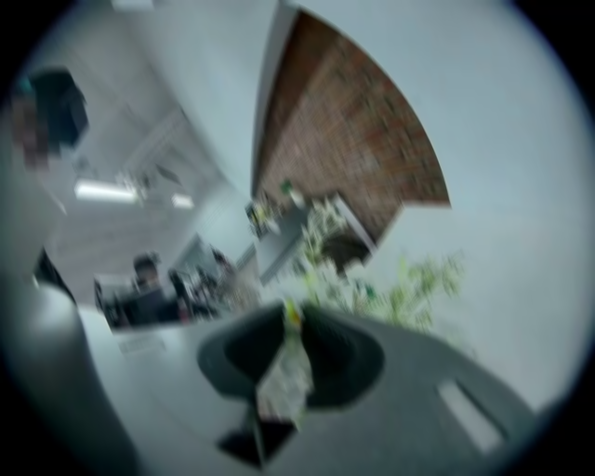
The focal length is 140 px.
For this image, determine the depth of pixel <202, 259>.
Approximately 4.85 metres
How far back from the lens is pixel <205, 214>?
Approximately 4.50 metres
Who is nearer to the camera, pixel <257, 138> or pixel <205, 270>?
Pixel <257, 138>
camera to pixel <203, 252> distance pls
Approximately 4.79 metres
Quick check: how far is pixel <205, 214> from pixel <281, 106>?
Approximately 5.02 metres
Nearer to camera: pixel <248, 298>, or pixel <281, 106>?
Pixel <281, 106>
